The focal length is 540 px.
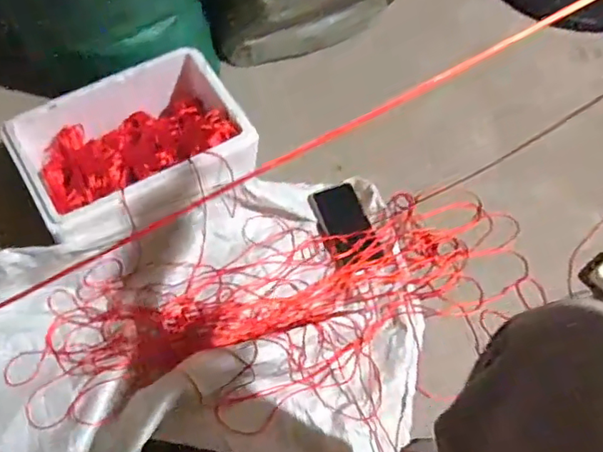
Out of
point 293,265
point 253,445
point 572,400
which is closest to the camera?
point 572,400

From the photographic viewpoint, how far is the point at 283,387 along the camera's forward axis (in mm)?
786

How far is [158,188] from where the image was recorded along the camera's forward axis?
76.5 cm

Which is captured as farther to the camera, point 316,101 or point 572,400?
point 316,101

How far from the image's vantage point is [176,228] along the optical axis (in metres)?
0.844

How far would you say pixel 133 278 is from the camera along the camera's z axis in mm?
815

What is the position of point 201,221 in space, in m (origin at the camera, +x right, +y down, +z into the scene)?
(-0.164, -0.007, 0.861)

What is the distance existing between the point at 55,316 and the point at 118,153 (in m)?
0.282

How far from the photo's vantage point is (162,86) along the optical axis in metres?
0.908

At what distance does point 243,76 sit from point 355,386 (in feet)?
2.001

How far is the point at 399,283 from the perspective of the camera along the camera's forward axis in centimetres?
89.7

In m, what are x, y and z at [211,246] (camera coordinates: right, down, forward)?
(-0.150, 0.034, 0.873)

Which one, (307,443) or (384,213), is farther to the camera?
(384,213)

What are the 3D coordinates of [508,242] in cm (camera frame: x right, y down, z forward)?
(33.9, 3.5, 98.0)

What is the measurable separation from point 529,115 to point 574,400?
0.925 meters

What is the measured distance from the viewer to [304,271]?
88.9cm

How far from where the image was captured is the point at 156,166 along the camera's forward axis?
2.812 ft

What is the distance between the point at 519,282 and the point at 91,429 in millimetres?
712

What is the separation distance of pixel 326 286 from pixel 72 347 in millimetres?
415

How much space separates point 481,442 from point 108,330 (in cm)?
55.3

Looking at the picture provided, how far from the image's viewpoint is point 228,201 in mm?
892

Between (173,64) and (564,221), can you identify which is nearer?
(173,64)

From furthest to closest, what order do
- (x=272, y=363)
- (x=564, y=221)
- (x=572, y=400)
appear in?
(x=564, y=221) > (x=272, y=363) > (x=572, y=400)
